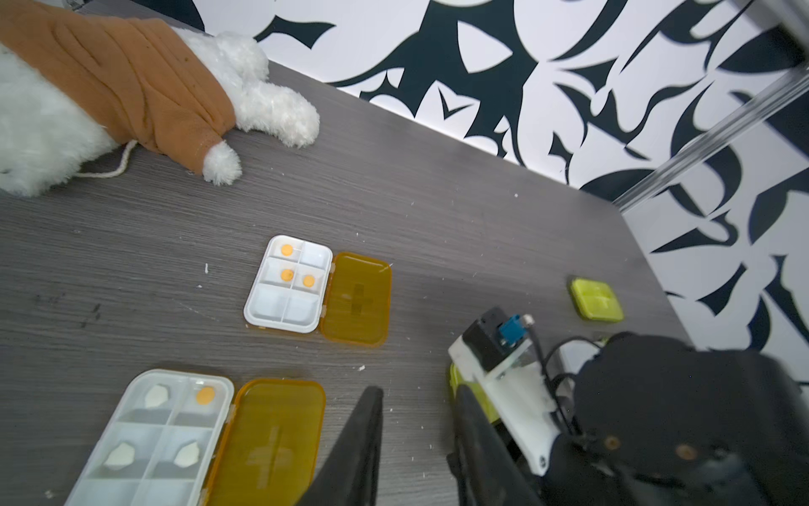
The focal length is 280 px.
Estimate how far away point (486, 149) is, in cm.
69.0
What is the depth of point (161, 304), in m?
0.244
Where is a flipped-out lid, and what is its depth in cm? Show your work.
Location: (355, 317)
Edges: (351, 343), (365, 256)
Span in the image = sqrt((365 - 351)^2 + (343 - 256)^2) = 88 px
Actual span ≈ 9.9 cm
Distance = focal length * actual span / span in the image = 280 * 9.9 / 88 = 31.5 cm
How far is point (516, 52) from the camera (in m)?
0.541
